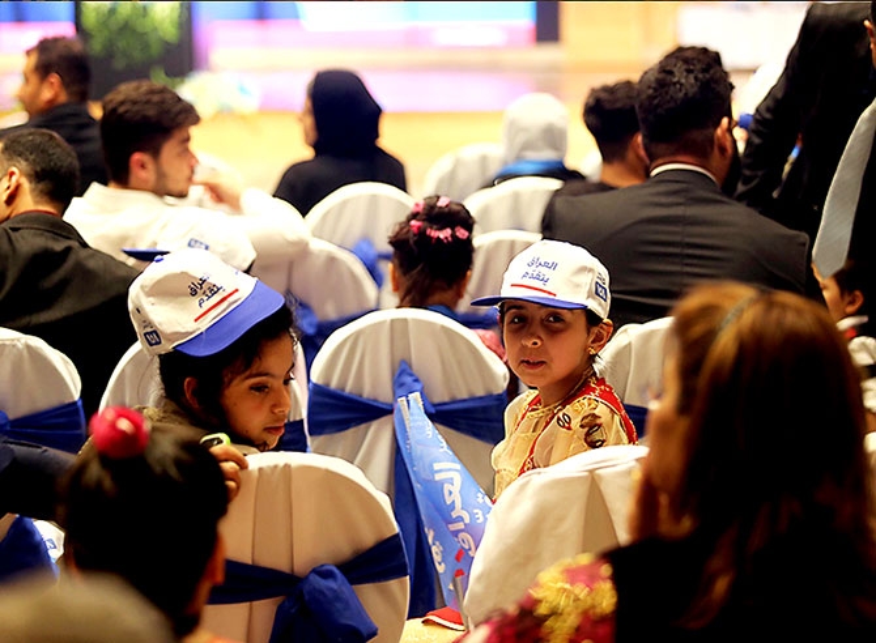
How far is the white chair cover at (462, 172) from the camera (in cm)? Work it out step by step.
Endpoints: (425, 197), (500, 144)
Actual size: about 41.1 cm
Size in the image = sqrt((500 - 425)^2 + (197 - 144)^2) = 92 px
Focal length: about 2840 px
Distance from the camera = focal length * actual size / size in the image = 2840 * 41.1 / 92 = 1268.7 cm
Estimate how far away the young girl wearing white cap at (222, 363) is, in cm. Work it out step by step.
Endpoints: (208, 251), (208, 434)
Actual size: about 29.1 cm
Size in the image = 434 - 251 = 183 px
Distance from the camera = focal length * actual size / size in the image = 2840 * 29.1 / 183 = 451.6 cm
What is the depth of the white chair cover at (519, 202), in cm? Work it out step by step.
Endpoints: (464, 202), (550, 198)
Actual size: about 30.4 cm
Size in the image = sqrt((550 - 464)^2 + (202 - 198)^2) = 86 px
Distance from the camera = focal length * actual size / size in the image = 2840 * 30.4 / 86 = 1003.9 cm
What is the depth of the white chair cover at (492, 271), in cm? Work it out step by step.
Endpoints: (520, 230), (457, 311)
Actual size: about 29.5 cm
Size in the image = sqrt((520 - 457)^2 + (311 - 230)^2) = 103 px
Distance from the camera = focal length * actual size / size in the image = 2840 * 29.5 / 103 = 813.4 cm
